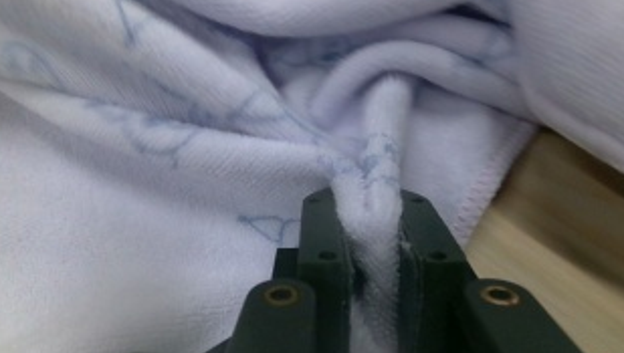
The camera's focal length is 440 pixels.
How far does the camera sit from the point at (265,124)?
Depth: 128 mm.
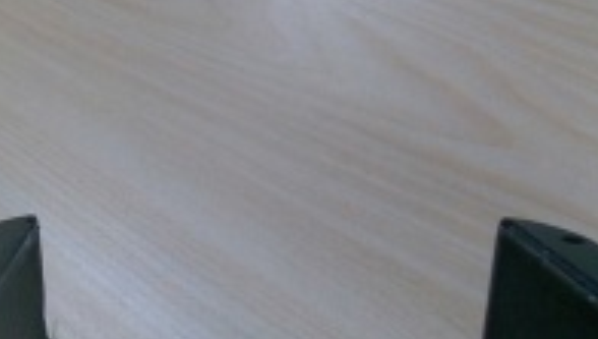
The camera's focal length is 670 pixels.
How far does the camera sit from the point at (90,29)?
Depth: 224 mm.
